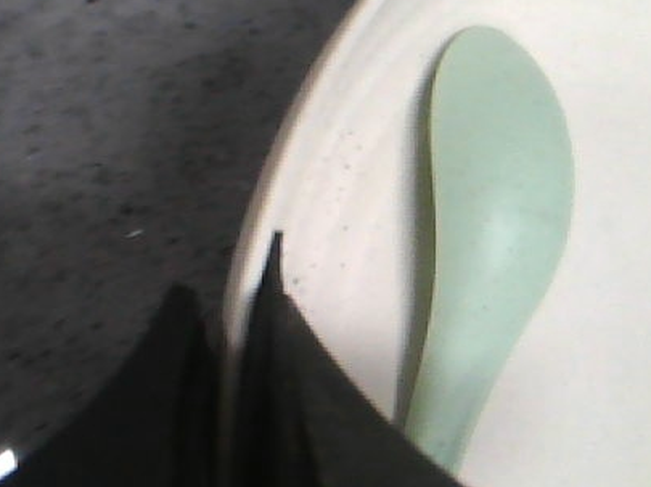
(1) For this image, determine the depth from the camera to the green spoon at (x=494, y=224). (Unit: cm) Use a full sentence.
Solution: The distance between the lens and the green spoon at (x=494, y=224) is 17 cm.
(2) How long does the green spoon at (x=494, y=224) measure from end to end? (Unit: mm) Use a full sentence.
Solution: Lengthwise, the green spoon at (x=494, y=224) comes in at around 86 mm.
